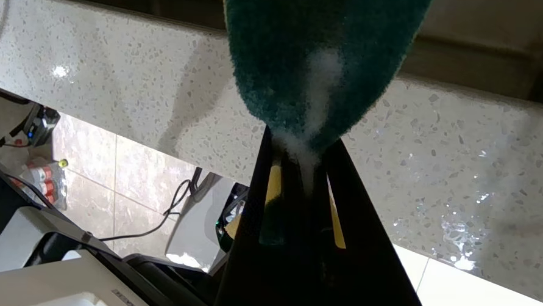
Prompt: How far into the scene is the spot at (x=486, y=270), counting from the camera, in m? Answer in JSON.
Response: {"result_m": 0.241}

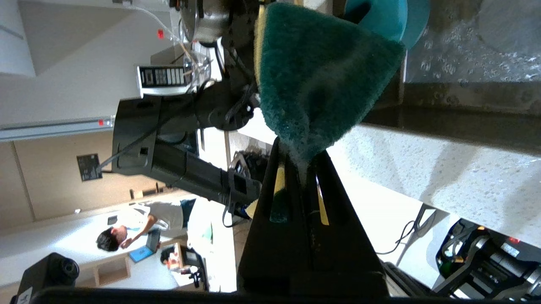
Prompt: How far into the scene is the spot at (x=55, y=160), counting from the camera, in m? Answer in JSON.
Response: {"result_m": 2.343}

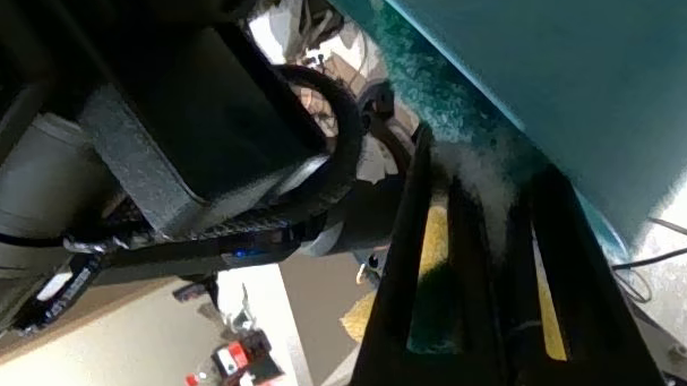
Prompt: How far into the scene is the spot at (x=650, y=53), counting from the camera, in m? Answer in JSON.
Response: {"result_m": 0.102}

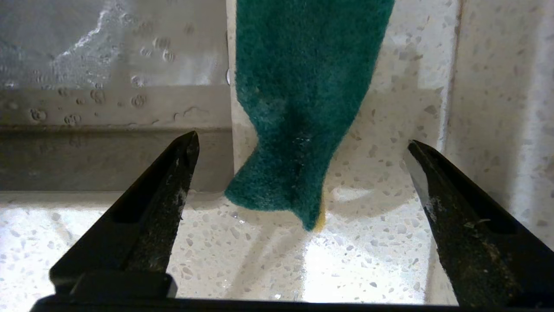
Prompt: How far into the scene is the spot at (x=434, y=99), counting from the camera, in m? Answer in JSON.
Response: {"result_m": 0.142}

